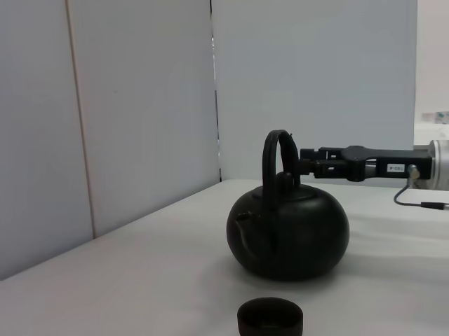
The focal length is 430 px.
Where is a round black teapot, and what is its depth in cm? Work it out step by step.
Pixel: (287, 229)
Edges: (249, 192), (348, 240)
Size in pixels = √((348 - 249)² + (240 - 192)²) = 110 px
Actual size ≈ 11.5 cm
Distance from the camera = focal length × actual size / size in pixels = 430 × 11.5 / 110 = 45.0 cm
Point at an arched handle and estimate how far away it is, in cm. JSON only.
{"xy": [289, 150], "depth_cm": 48.7}
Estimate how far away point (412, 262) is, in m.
0.479
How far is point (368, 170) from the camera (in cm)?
47.1
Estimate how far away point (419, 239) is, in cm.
54.2
